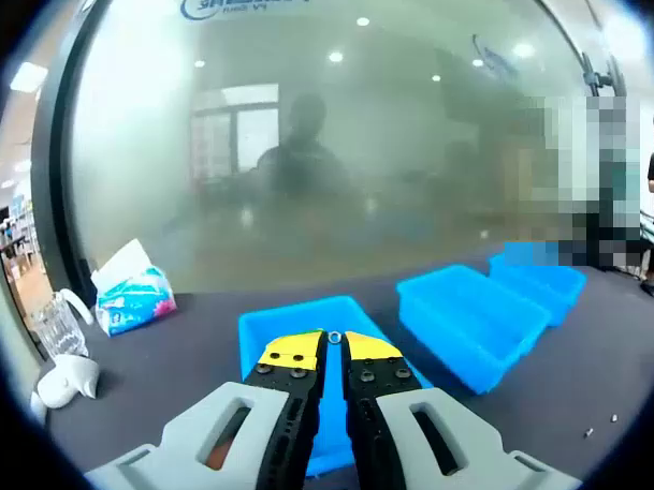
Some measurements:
> Tell me the distance from the viewpoint to pixel (435, 226). In millimetres, please. Roughly is fine. Just the number.
419
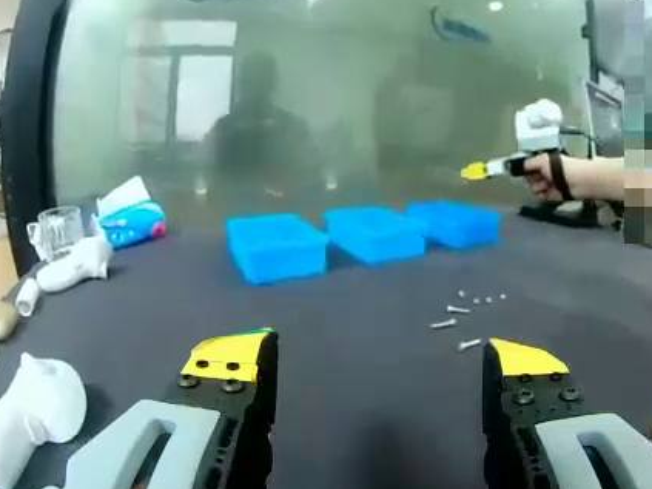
> Tell me the distance from the viewpoint to pixel (611, 8). In millimetres, please. Roughly is fine. Just the number.
437
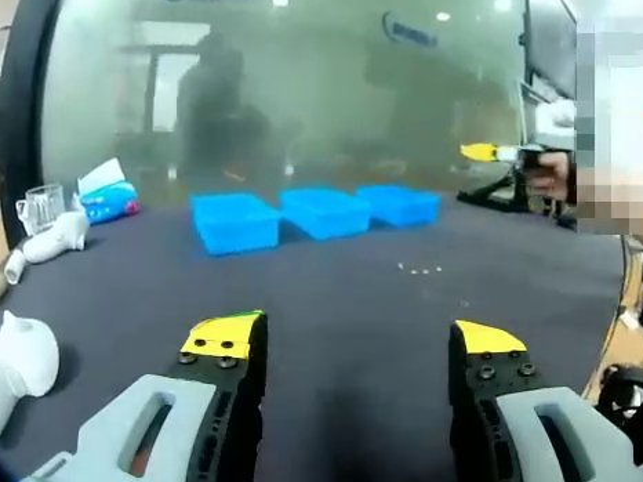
> Tell me the distance from the viewpoint to pixel (348, 274). In millimetres, please. Roughly is fine. Just the number.
368
